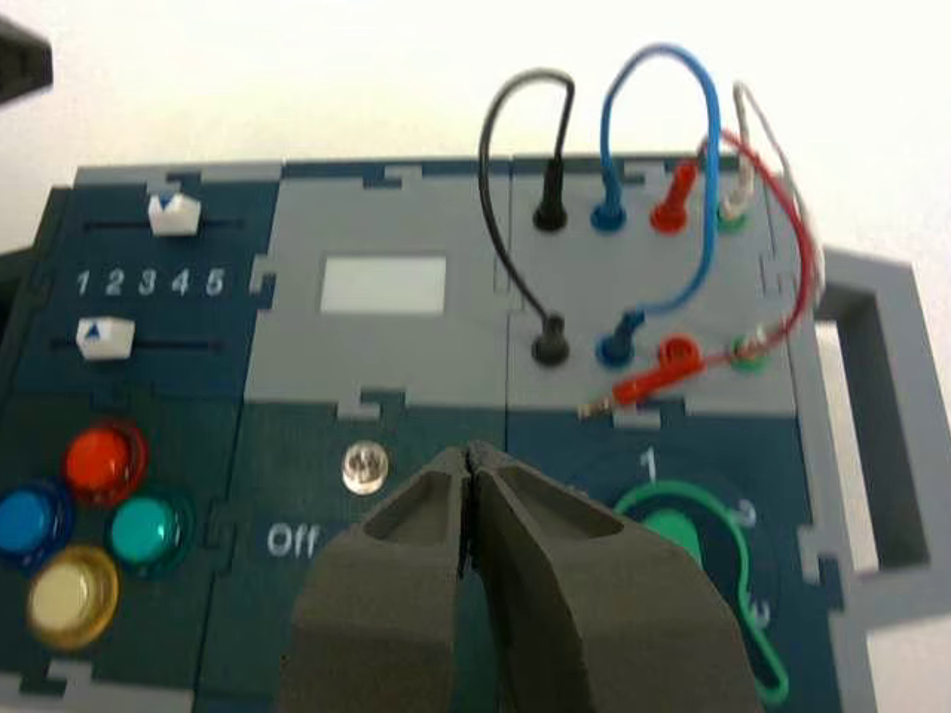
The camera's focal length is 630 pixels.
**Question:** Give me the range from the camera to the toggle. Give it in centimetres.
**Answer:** 22.2 cm.

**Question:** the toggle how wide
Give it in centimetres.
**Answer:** 1.7 cm.

